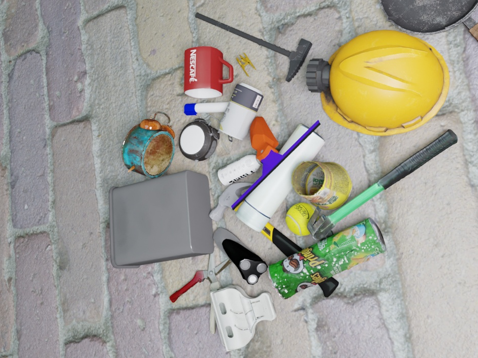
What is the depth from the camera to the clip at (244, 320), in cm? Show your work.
Opposite edges: (228, 286), (244, 346)
Actual span across the line of sight ≈ 12.9 cm
Apparent span = √((244 − 228)² + (346 − 286)²) = 62 px
Focal length ≈ 470 px
Distance from the camera = focal length × actual span / apparent span = 470 × 12.9 / 62 = 97.8 cm
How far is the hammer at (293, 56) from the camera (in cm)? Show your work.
Opposite edges: (196, 12), (291, 79)
Actual span across the line of sight ≈ 26.6 cm
Apparent span = √((291 − 196)² + (79 − 12)²) = 116 px
Distance from the camera = focal length × actual span / apparent span = 470 × 26.6 / 116 = 107.8 cm
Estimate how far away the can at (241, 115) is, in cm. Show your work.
Opposite edges: (252, 86), (230, 137)
Actual span across the line of sight ≈ 12.1 cm
Apparent span = √((252 − 230)² + (137 − 86)²) = 56 px
Distance from the camera = focal length × actual span / apparent span = 470 × 12.1 / 56 = 101.6 cm
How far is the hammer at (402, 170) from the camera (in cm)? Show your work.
Opposite edges: (310, 233), (451, 129)
Actual span across the line of sight ≈ 32.3 cm
Apparent span = √((451 − 310)² + (233 − 129)²) = 175 px
Distance from the camera = focal length × actual span / apparent span = 470 × 32.3 / 175 = 86.7 cm
